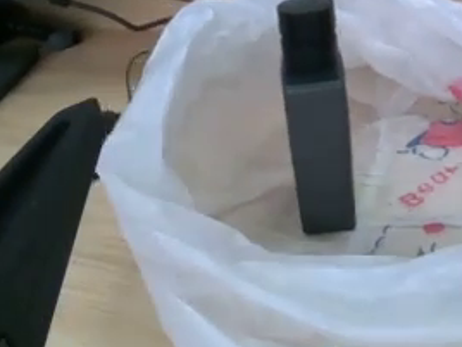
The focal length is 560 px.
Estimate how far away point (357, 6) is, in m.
0.428
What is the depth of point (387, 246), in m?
0.333
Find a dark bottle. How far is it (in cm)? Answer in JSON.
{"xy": [318, 130], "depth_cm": 31.2}
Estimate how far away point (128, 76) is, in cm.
60.2
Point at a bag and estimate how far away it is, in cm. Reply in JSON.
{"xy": [252, 328], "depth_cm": 24.9}
